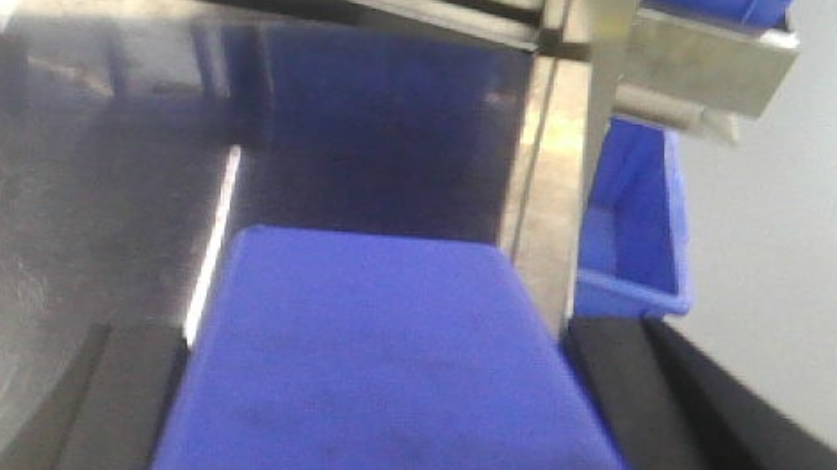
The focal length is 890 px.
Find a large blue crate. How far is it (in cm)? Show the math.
Pixel: (385, 433)
Edges: (170, 413), (593, 413)
Size in pixels = 593 - 170 = 423 px
True size: about 4.0 cm
Depth = focal length * true size / size in pixels = 890 * 4.0 / 423 = 8.4 cm
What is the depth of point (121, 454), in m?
0.09
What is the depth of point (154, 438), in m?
0.09
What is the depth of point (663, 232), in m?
1.08
